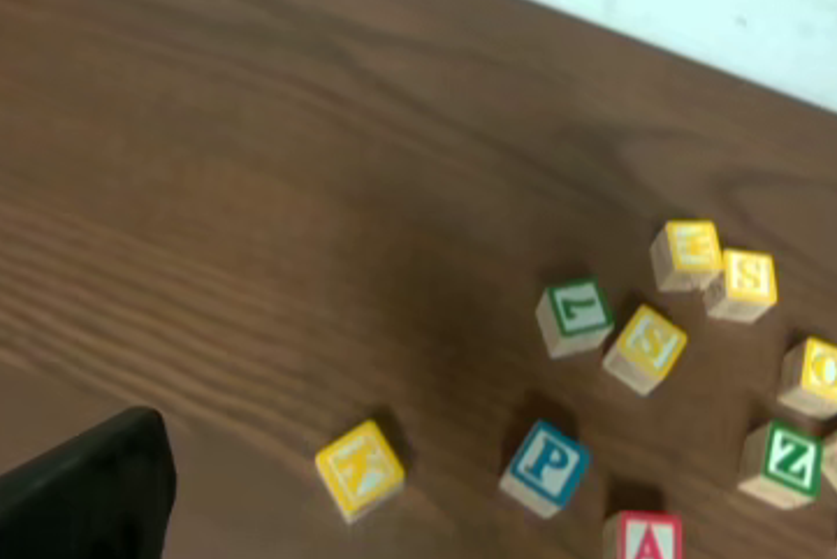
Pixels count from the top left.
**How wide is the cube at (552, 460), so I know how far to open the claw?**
About 3.1 centimeters

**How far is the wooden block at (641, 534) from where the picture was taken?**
About 34.5 centimeters

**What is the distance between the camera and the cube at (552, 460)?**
About 35.6 centimeters

